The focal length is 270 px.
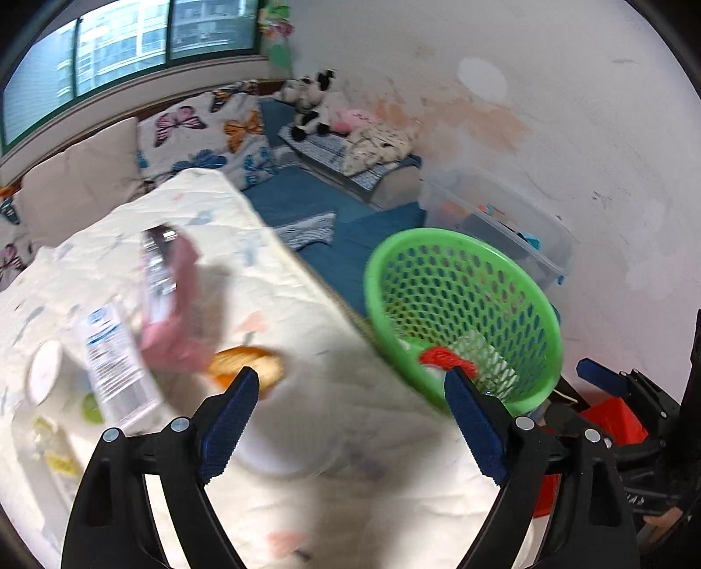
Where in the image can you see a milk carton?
(112,359)

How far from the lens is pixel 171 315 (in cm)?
14.1

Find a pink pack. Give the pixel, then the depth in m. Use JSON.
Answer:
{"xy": [175, 298], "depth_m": 0.147}

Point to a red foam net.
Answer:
(443, 357)

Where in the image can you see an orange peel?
[246, 360]

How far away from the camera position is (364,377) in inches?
8.22

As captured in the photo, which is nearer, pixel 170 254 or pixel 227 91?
pixel 170 254

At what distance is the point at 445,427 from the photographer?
183 millimetres

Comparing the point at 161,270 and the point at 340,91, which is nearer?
the point at 161,270

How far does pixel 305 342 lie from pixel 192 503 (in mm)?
183

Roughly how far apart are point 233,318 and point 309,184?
97.8 cm

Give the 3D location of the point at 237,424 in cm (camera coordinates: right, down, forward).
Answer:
(-4.1, 4.7, 8.6)

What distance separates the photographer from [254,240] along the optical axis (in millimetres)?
300

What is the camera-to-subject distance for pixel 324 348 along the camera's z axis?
0.221 meters

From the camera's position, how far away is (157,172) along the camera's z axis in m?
0.738

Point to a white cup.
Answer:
(44, 372)

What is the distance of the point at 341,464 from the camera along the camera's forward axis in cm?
16.1

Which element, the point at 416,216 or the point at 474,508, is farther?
the point at 416,216

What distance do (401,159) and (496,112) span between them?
39.3cm

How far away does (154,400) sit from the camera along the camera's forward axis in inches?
4.45

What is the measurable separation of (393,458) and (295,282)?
0.186m

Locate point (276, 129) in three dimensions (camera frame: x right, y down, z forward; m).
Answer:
(-0.350, -0.808, 1.079)
